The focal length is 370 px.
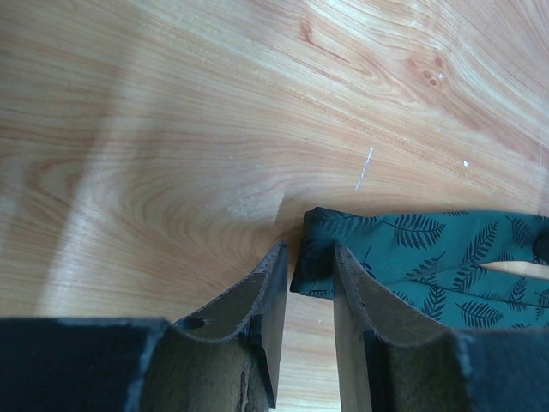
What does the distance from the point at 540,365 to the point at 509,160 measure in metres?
0.228

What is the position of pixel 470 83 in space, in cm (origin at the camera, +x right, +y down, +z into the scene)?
(11.0, -6.9, 19.8)

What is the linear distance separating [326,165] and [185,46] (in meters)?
0.075

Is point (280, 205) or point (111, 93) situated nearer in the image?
point (111, 93)

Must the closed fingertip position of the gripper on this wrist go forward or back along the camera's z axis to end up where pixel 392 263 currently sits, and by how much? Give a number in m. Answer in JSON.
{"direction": "forward", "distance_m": 0.031}

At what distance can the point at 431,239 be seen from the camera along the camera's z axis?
185mm

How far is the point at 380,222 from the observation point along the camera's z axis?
17.7cm

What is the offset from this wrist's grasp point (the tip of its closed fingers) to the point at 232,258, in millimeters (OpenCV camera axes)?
(-32, 3, 7)

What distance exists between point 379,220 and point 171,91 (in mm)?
108

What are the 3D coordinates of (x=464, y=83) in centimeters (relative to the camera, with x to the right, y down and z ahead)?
(10.6, -6.8, 19.7)

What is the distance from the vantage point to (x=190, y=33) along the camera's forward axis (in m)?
0.142

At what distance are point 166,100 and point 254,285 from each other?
0.262 feet

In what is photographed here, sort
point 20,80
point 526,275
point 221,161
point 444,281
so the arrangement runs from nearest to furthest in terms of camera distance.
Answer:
point 20,80
point 221,161
point 444,281
point 526,275

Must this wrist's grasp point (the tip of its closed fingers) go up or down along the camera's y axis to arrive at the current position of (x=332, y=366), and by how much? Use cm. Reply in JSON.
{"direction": "down", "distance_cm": 6.0}

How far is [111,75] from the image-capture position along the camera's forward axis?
0.134 m

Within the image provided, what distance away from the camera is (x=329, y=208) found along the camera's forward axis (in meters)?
0.171

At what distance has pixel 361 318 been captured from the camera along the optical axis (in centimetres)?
7.7

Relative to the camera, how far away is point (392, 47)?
0.579ft

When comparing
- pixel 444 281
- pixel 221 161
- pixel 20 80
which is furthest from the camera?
pixel 444 281

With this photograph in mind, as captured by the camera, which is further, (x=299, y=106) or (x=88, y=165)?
(x=299, y=106)

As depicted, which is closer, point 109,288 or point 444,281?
point 109,288

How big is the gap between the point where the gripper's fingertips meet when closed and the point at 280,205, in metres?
0.026

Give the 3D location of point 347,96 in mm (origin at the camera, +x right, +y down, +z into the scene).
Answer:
(34, -51, 169)

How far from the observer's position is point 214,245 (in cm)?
15.3

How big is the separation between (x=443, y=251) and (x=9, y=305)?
0.186 m

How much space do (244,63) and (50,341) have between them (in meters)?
0.134

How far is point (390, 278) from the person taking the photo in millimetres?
182
